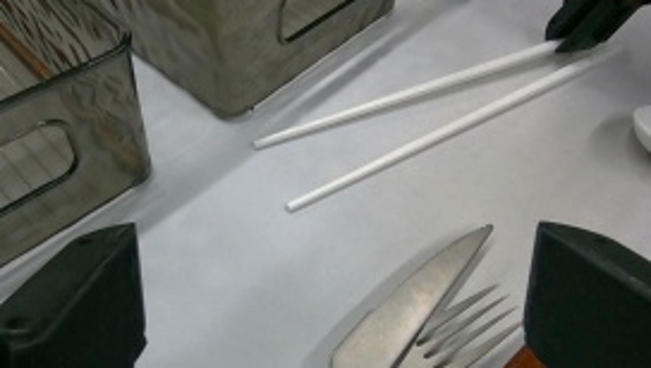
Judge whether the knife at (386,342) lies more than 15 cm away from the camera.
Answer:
Yes
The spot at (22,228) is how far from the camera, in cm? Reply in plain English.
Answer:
Measured from the camera, the spot at (22,228) is 19.6 cm away.
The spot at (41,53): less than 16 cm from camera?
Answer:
No
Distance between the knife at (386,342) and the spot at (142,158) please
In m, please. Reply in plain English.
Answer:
From the knife at (386,342) to the spot at (142,158) it is 0.131 m.
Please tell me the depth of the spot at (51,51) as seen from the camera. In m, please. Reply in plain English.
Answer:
Looking through the camera, the spot at (51,51) is about 0.256 m away.
